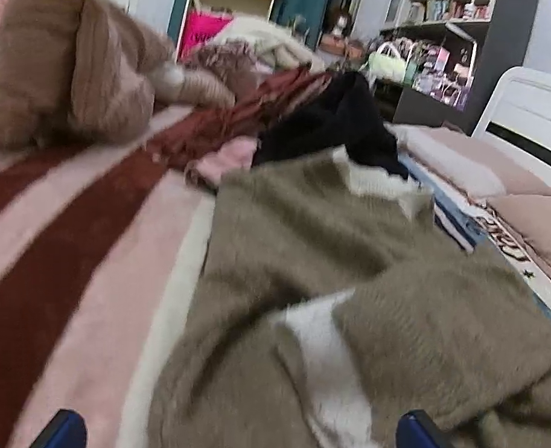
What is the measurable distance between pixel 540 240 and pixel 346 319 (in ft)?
2.544

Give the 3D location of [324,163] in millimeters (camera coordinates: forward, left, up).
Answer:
(432, -58, 72)

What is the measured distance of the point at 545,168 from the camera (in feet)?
3.624

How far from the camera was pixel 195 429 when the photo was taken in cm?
14.9

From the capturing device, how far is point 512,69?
1387mm

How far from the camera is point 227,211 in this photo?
1.057ft

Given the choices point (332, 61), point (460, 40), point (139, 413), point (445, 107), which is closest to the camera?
point (139, 413)

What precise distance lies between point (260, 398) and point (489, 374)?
0.550ft

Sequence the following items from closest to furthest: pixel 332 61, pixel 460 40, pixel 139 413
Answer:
pixel 139 413
pixel 460 40
pixel 332 61

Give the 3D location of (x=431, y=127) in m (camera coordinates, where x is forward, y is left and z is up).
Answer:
(1.606, -0.734, 0.486)

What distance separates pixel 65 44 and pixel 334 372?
481 millimetres

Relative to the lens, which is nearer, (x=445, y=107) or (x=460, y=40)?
(x=445, y=107)

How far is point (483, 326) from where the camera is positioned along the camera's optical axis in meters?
0.265

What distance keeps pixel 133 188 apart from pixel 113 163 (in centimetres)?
9.0

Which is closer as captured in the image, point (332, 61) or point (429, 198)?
point (429, 198)

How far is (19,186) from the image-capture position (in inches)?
13.48

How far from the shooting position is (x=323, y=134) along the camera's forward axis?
44.0 centimetres

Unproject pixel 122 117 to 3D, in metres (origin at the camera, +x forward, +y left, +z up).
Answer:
(0.508, 0.222, 0.169)

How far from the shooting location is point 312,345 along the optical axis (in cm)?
18.1

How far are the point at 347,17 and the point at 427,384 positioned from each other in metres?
3.260

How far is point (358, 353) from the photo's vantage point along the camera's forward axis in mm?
189

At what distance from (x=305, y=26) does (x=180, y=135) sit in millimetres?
2638

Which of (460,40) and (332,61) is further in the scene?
(332,61)
